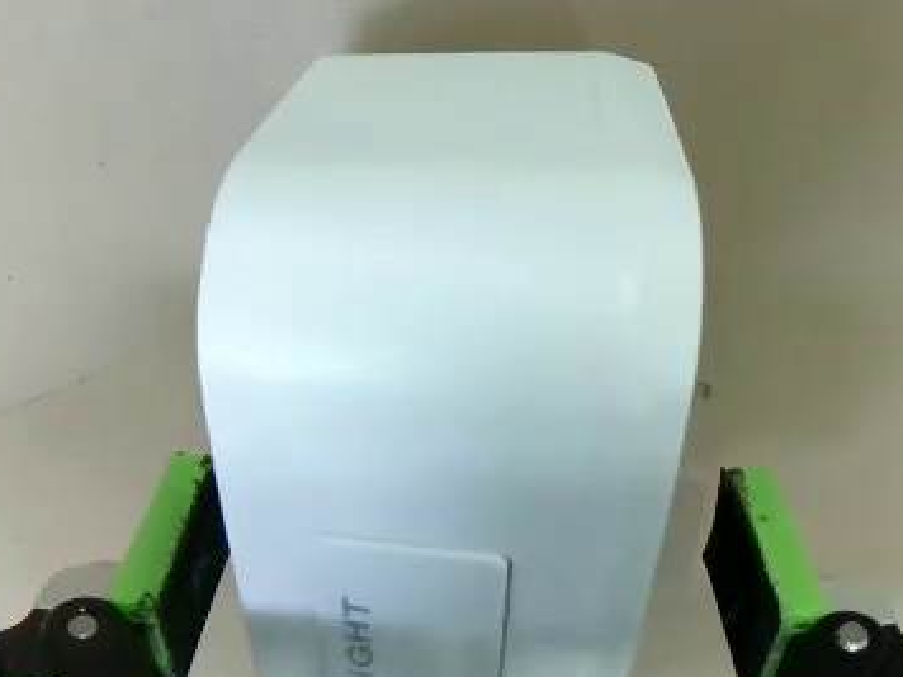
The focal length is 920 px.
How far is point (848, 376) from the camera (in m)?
0.161
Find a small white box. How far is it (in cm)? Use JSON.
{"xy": [452, 338], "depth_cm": 8.8}
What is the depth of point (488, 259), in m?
0.088
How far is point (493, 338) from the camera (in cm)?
8.8
